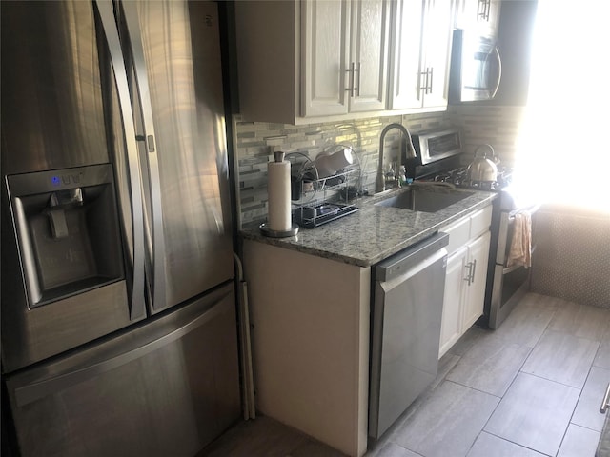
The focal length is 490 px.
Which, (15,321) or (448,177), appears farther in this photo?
(448,177)

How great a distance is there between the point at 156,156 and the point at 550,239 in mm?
3069

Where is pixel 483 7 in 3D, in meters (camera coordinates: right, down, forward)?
(1.13, -1.41, 3.10)

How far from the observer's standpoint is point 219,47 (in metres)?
1.86

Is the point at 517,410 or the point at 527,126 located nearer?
the point at 517,410

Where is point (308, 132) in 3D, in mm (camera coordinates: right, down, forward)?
(17, -487, 2484)

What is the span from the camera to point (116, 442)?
5.58 feet

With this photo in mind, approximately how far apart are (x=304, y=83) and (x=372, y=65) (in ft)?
1.63

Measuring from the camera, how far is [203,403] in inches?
80.9

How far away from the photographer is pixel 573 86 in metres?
3.36

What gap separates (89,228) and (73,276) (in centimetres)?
15

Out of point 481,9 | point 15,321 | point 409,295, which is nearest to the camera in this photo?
point 15,321

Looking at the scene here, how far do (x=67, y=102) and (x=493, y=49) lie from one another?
9.50ft

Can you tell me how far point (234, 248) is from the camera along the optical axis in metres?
2.19

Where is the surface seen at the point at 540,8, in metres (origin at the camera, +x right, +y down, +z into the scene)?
(1.59, -1.49, 3.30)

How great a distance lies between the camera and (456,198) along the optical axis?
120 inches

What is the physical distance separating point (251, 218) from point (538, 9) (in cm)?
251

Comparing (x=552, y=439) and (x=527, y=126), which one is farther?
(x=527, y=126)

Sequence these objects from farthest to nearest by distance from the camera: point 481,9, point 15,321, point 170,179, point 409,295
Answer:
point 481,9, point 409,295, point 170,179, point 15,321

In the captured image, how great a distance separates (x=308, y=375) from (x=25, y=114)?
1478mm

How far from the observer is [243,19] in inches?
76.9

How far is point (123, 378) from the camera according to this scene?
5.51ft

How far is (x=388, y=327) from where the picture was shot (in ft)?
6.48
